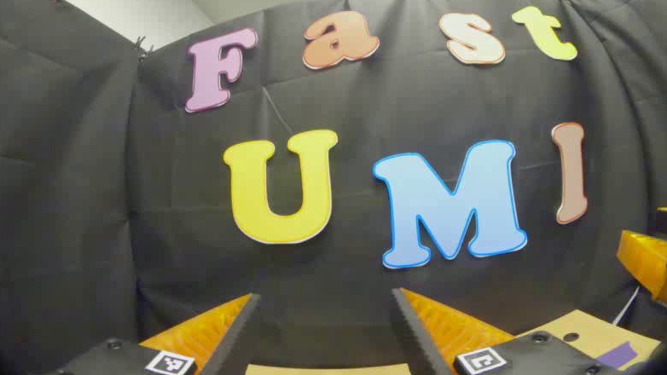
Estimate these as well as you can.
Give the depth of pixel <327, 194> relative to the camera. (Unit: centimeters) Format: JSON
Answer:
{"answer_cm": 79}
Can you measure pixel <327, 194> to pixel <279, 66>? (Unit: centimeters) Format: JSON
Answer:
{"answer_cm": 58}
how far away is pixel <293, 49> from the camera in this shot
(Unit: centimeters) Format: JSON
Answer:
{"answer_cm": 91}
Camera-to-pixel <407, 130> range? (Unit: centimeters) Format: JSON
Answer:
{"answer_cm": 76}
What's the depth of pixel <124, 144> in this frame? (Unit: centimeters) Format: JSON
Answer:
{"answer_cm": 100}
